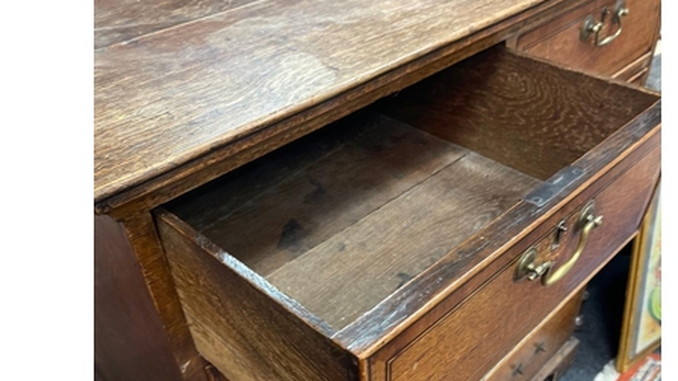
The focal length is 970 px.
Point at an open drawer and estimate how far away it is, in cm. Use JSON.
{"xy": [412, 250], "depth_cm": 102.9}
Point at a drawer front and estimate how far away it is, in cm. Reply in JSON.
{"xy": [497, 310], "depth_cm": 87.1}
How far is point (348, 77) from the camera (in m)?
0.889
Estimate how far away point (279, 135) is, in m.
0.862
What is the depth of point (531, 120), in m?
1.078
